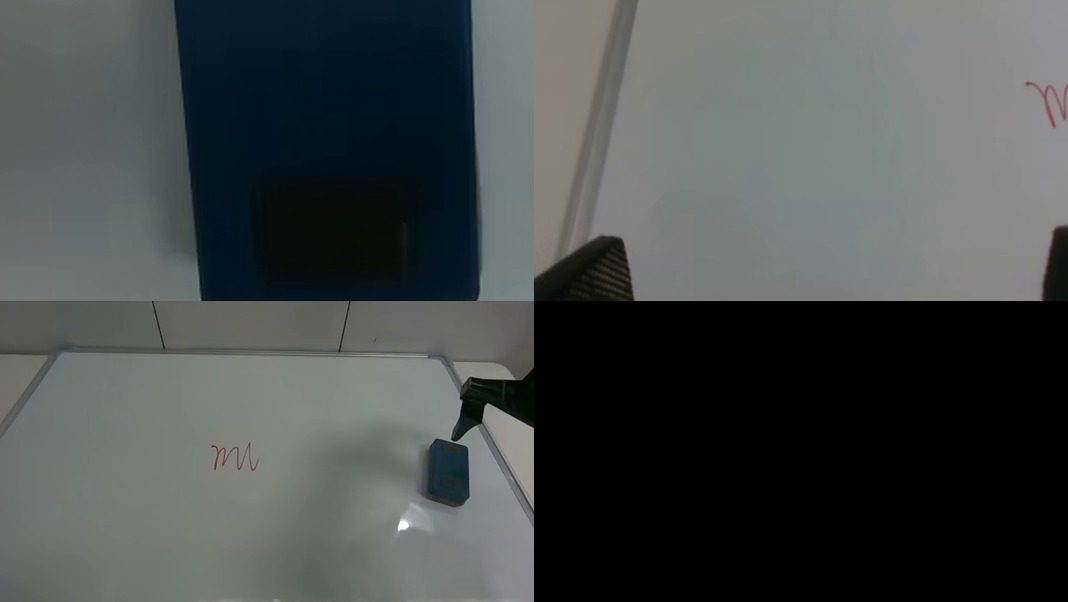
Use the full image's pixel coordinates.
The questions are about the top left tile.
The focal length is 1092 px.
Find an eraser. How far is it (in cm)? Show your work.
Pixel: (317, 24)
Endpoints: (176, 29), (469, 21)
Size in pixels = sqrt((469 - 176)^2 + (29 - 21)^2) = 293 px
Real size: about 5.3 cm
Distance from the camera = focal length * real size / size in pixels = 1092 * 5.3 / 293 = 19.8 cm
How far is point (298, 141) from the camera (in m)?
0.200
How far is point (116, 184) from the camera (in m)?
0.227
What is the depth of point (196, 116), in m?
0.200
